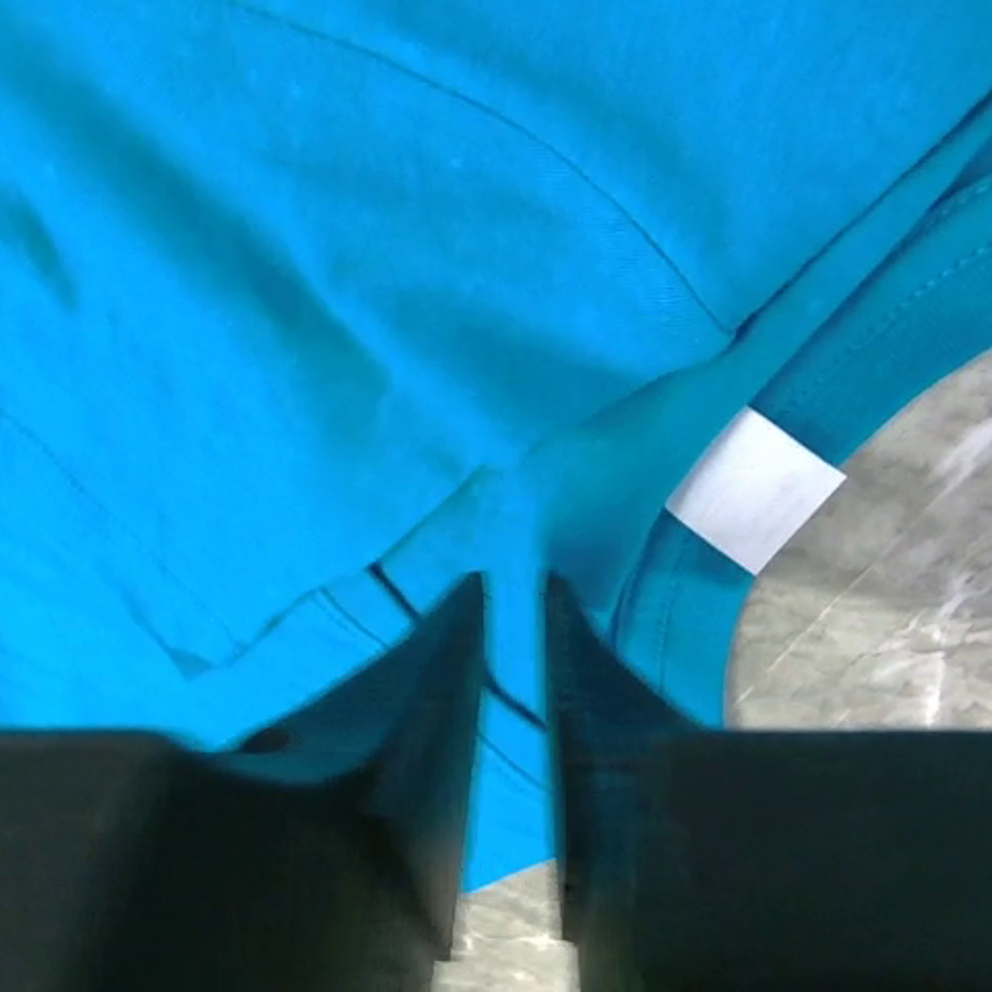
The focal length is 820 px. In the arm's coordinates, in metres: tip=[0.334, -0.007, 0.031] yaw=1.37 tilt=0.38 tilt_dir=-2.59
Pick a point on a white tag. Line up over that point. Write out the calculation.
White tag: pixel (757, 484)
Where the gripper would land: (540, 534)
Gap right in the picture ≈ 0.040 m
Gap up in the picture ≈ 0.019 m
Picture right, in the arm's axes = (cos(yaw), sin(yaw)) = (cos(1.37), sin(1.37)) = (0.199, 0.980)
Picture up, in the arm's axes = (-sin(yaw), cos(yaw)) = (-0.980, 0.199)
Move = gap right × picture right + gap up × picture up = 0.040 × (0.199, 0.980) + 0.019 × (-0.980, 0.199) = (-0.011, 0.043) m
New position = tip + move = (0.334, -0.007) + (-0.011, 0.043) = (0.323, 0.036) m
Distance to move = √((-0.011)² + 0.043²) = 0.044 m
Lined up before moving (within 0.02 m)? 0.044 ≥ 0.02, so no
